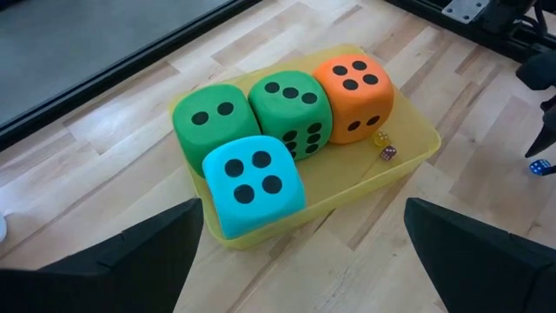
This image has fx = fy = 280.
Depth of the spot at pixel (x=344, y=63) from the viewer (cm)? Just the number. 32.8
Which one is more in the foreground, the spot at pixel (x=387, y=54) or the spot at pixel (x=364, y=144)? spot at pixel (x=364, y=144)
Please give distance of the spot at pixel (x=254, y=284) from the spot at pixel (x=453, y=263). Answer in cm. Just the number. 23.4
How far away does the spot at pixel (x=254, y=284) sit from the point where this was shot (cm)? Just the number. 28.1
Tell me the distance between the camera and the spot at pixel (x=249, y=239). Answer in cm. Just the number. 27.6
